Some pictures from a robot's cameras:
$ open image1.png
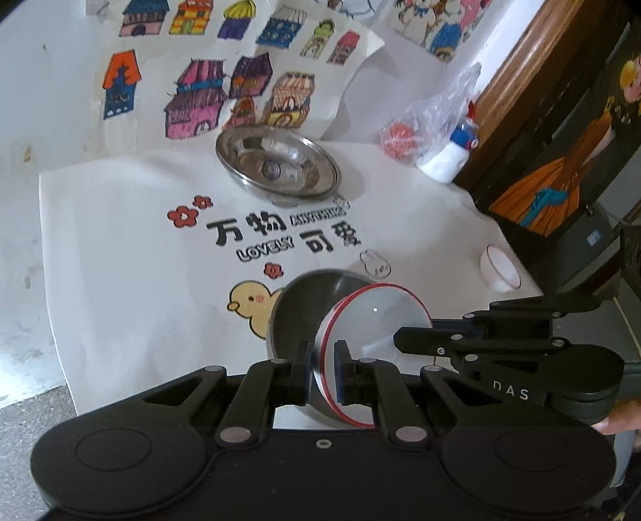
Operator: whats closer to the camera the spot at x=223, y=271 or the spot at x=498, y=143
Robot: the spot at x=223, y=271
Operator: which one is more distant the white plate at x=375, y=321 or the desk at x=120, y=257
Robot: the desk
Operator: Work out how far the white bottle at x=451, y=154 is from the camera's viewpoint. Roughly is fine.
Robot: ~539 mm
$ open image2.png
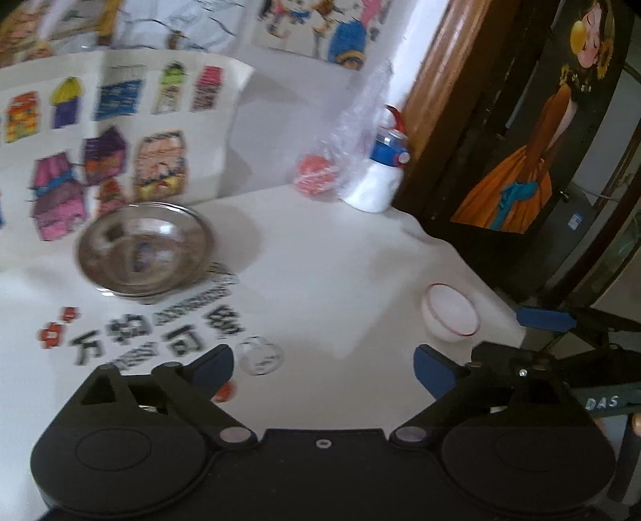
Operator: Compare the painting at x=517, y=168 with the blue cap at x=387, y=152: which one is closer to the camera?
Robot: the blue cap
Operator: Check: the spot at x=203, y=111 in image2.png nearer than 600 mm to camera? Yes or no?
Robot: yes
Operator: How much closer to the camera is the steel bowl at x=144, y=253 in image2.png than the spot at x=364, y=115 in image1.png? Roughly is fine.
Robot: 200 mm
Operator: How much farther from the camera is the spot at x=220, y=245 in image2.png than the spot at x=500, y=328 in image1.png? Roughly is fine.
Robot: 171 mm
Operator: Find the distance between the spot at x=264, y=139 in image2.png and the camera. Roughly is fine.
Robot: ~431 mm
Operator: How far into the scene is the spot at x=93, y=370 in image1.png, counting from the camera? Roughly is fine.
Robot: ~157 mm
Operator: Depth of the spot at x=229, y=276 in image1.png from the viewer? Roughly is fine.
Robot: ~256 mm
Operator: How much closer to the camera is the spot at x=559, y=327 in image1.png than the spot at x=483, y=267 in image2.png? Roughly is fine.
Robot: 1077 mm
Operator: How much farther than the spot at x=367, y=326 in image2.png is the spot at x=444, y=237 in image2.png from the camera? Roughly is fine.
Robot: ~571 mm
